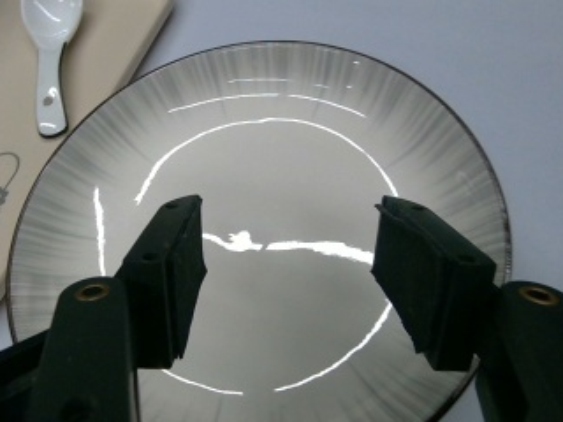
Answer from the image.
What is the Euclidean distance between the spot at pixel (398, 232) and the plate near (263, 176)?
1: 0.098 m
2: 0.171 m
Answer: 1
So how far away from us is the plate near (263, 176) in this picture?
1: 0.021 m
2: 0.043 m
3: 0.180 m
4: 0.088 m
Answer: 3
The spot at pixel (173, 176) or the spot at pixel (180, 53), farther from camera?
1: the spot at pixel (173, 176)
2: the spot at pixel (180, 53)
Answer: 2
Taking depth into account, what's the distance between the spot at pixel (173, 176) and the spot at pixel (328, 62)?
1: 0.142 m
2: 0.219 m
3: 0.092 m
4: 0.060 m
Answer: 3
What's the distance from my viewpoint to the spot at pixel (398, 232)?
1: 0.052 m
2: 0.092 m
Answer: 2
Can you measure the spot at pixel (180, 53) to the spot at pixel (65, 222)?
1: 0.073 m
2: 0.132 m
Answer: 2
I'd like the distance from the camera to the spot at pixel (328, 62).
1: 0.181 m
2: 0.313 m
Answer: 1
